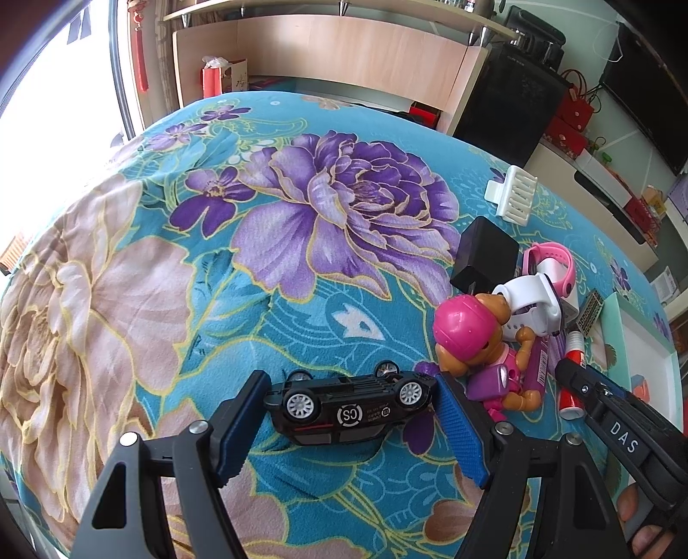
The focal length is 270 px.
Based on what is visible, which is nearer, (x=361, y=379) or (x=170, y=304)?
(x=361, y=379)

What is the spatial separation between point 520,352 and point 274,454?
0.451 feet

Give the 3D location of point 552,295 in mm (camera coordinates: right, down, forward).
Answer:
(118, -5, 120)

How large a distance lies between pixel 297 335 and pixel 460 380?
9.3 cm

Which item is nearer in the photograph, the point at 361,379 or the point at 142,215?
the point at 361,379

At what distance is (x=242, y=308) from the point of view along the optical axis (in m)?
0.135

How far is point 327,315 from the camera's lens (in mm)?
142

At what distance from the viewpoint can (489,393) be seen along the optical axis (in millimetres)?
113

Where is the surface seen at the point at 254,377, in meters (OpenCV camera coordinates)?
(-0.038, 0.030, 0.099)

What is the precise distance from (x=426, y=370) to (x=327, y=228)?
4.32 inches

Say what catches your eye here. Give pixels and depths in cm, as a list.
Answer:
- flowered worktop [180, 274]: 13.8 cm
- overturned black toy car [348, 406]: 9.3 cm

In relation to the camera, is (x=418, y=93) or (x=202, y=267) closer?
(x=202, y=267)

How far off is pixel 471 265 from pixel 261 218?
0.141 meters

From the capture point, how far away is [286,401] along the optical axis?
0.089 meters

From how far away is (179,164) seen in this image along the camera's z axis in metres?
0.185

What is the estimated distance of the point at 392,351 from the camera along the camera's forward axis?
0.137m

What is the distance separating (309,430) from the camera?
9.2 centimetres

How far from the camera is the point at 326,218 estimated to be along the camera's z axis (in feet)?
0.580
